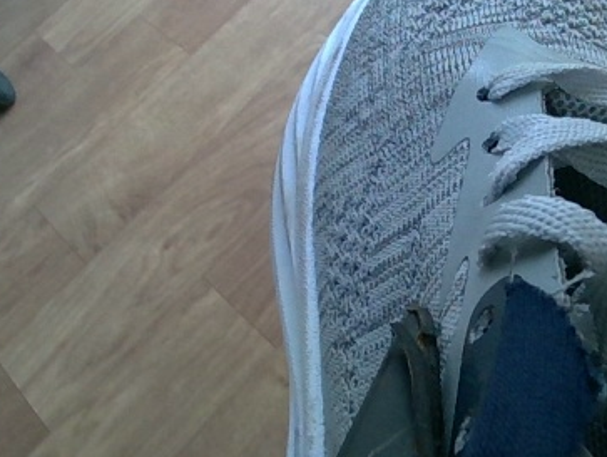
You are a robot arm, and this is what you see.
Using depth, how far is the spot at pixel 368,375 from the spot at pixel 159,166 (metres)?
0.662 meters

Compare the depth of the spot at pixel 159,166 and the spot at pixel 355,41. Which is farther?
The spot at pixel 159,166

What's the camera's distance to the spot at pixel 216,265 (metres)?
0.676 meters

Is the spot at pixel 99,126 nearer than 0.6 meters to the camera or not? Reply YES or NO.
NO

